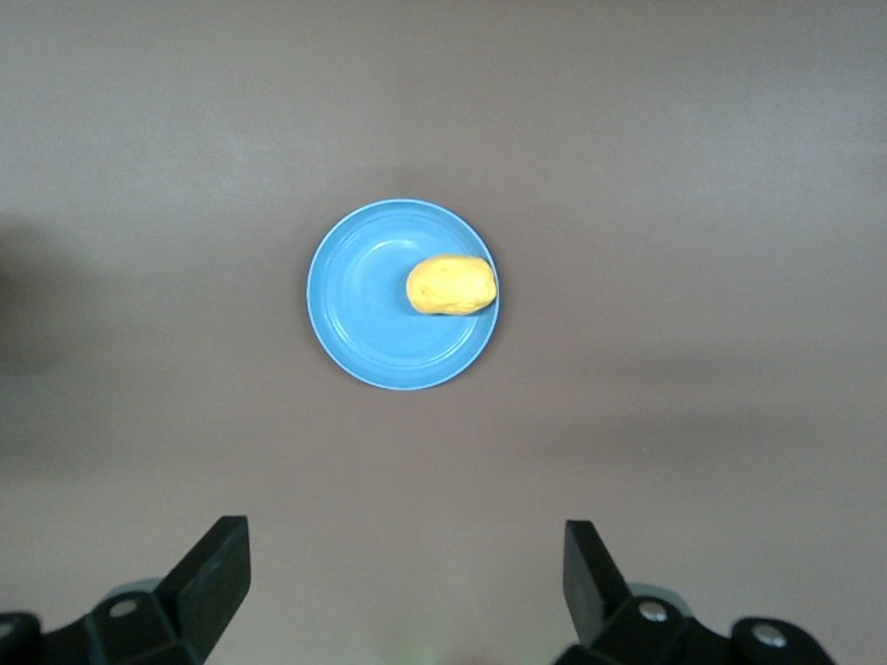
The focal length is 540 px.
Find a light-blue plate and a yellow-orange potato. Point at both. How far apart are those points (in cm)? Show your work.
Light-blue plate: pixel (367, 313), depth: about 57.6 cm
Yellow-orange potato: pixel (452, 284), depth: about 53.1 cm
Offset in the image plane: about 9.4 cm
Depth offset = 57.6 - 53.1 = 4.5 cm
Straight-line distance = sqrt(offset in the image plane^2 + depth offset^2) = sqrt(9.4^2 + 4.5^2) = 10.4 cm
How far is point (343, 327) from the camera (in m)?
0.576
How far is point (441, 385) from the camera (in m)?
0.597
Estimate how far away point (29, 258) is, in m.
0.577
